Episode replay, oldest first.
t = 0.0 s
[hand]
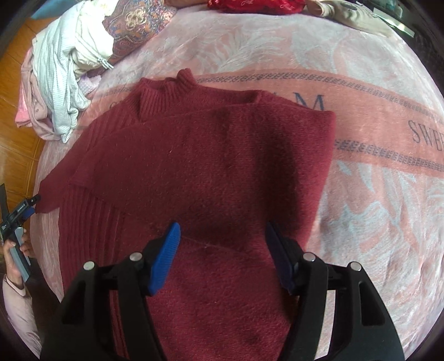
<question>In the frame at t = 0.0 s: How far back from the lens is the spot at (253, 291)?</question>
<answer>It's about 0.142 meters away.</answer>
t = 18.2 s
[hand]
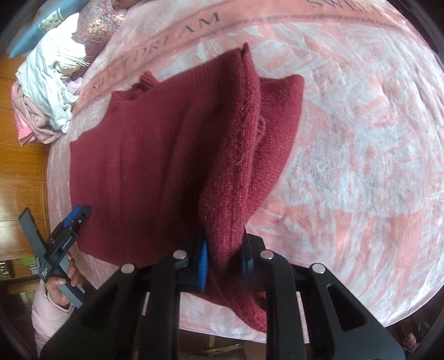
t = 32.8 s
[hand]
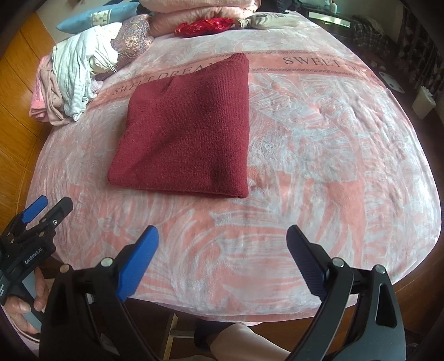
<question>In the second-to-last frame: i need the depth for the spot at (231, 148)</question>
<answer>About 0.105 meters.</answer>
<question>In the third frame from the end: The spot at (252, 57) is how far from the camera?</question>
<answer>The spot at (252, 57) sits about 0.229 meters away.</answer>
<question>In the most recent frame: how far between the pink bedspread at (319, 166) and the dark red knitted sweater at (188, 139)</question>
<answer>They're about 0.207 meters apart.</answer>
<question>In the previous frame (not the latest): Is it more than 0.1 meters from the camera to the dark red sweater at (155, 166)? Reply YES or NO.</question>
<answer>YES</answer>
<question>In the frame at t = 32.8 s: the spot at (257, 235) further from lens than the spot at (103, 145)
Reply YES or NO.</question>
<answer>NO</answer>
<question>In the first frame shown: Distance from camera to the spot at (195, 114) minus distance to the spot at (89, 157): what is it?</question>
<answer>About -0.055 meters.</answer>
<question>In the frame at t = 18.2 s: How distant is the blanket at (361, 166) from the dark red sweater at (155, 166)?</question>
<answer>About 0.233 meters apart.</answer>
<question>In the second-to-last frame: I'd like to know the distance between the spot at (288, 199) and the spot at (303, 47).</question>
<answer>Just about 0.198 meters.</answer>
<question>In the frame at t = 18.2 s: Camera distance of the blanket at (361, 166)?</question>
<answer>Roughly 0.133 meters from the viewpoint.</answer>
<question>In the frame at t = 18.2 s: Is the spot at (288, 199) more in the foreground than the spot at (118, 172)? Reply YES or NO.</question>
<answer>YES</answer>
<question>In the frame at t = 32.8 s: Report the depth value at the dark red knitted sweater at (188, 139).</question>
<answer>0.238 meters, roughly.</answer>
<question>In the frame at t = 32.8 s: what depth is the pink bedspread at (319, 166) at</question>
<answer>Around 0.241 meters.</answer>
